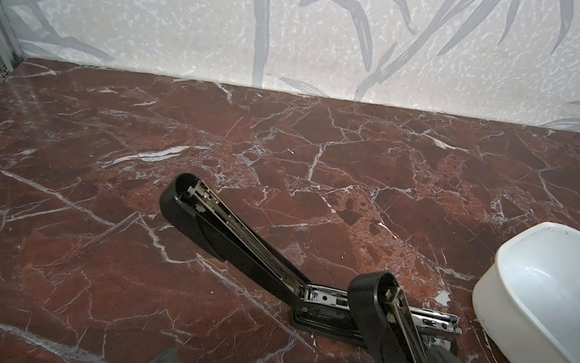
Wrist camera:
> Quick one: how much further out is point (486, 247) than point (182, 207) in centimeters? Just the number.
17.4
> Quick one: how much further out is point (289, 5) than point (35, 248) in centimeters? Just the number.
21.9
> From the camera, how far is point (352, 105) in centimeters? Just the number.
54.4
> Point (233, 118) — depth in centimeters? Just the number.
45.5
> how far between point (182, 207) and point (352, 105)
Use centimeters. Just the number.
42.6
